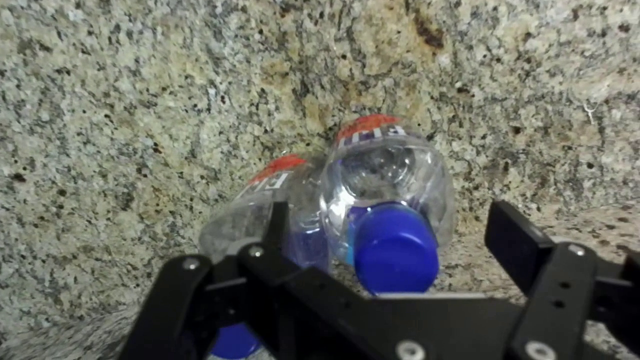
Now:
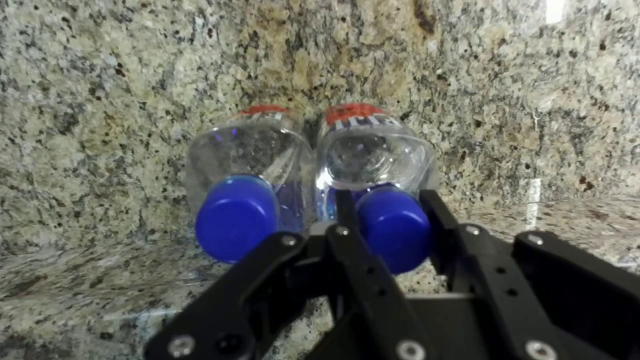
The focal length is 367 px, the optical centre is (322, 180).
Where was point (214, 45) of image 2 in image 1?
[228, 109]
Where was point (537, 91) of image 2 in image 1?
[584, 80]
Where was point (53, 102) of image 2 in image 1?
[112, 185]
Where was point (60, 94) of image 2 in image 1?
[116, 177]
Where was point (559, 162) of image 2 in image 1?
[632, 154]
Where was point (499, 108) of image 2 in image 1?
[539, 108]
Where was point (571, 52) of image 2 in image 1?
[621, 26]
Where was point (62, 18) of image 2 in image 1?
[104, 115]
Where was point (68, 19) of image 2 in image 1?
[109, 115]
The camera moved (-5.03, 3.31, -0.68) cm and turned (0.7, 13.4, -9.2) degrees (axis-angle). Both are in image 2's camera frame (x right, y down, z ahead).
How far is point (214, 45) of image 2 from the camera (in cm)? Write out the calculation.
Match in image 1: (228, 109)
Lens distortion: small
Corrected for the turn = (228, 109) rotated by (-0.7, -13.4, 9.2) degrees = (144, 85)
Shift in x = 144 − 214 = -70 px
Pixels from centre = 144 − 322 = -178 px
Depth = (focal length × move right − pixels from centre × move ahead) ÷ shift = (367 × (-5.03) − (-178) × (-0.68)) ÷ (-70) = (-1846.01 − 121.04) ÷ (-70) = -1967.05 ÷ (-70) = 28.1 cm
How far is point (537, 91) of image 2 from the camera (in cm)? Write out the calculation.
Match in image 1: (584, 80)
Lens distortion: small
Corrected for the turn = (584, 80) rotated by (-0.7, -13.4, 9.2) degrees = (481, 128)
Shift in x = 481 − 537 = -56 px
Pixels from centre = 481 − 322 = 159 px
Depth = (focal length × move right − pixels from centre × move ahead) ÷ shift = (367 × (-5.03) − 159 × (-0.68)) ÷ (-56) = (-1846.01 − (-108.12)) ÷ (-56) = -1737.89 ÷ (-56) = 31.0 cm
